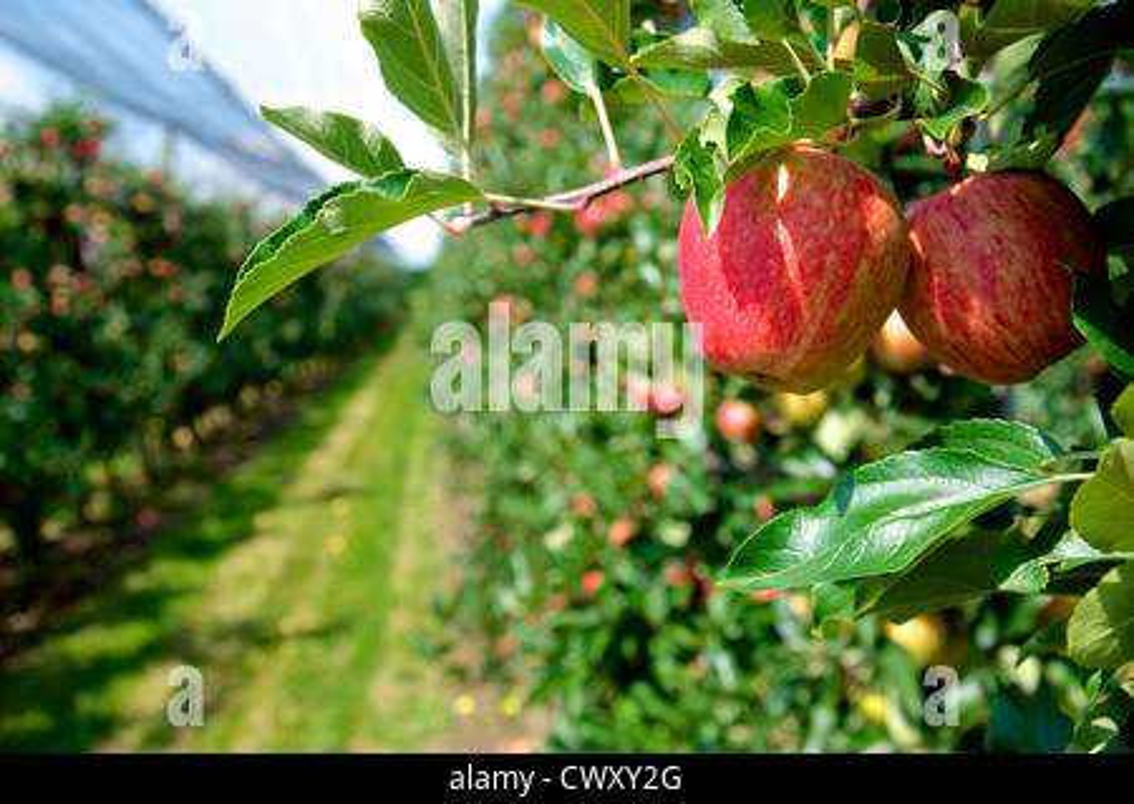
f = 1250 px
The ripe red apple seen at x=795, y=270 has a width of 7.7 cm.
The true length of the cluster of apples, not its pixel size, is 14.2 cm.
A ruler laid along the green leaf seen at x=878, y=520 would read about 10.1 cm.
